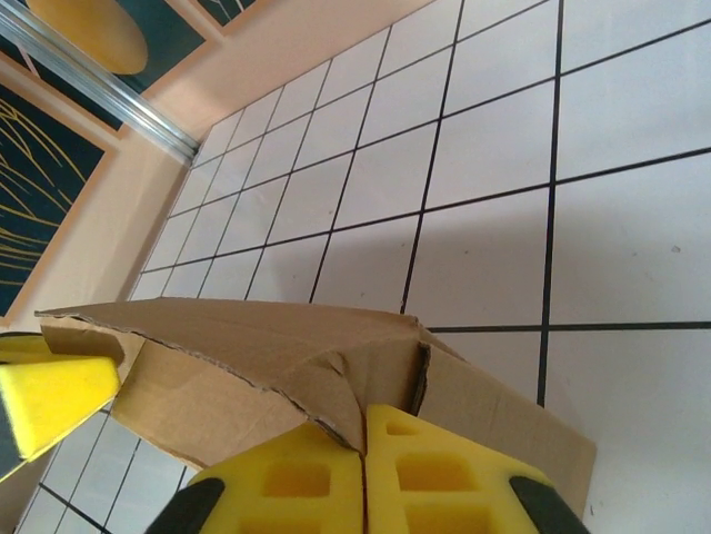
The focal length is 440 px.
<question>The spot at (677,244) closer than the spot at (94,447)? Answer yes or no.</question>
<answer>yes</answer>
<question>Judging from the image, how far is the spot at (117,433) from the spot at (216,233)? (in cm) No need to be exact. Leave out the unit.</question>
<answer>26</answer>
<question>Find the distance between the spot at (117,433) and the camera. (in cm) No need to be exact. Leave out the unit.</question>
<answer>49</answer>
<question>Would you say the spot at (570,416) lies more than 30 centimetres from where the camera is? Answer yes or no.</question>
<answer>no</answer>
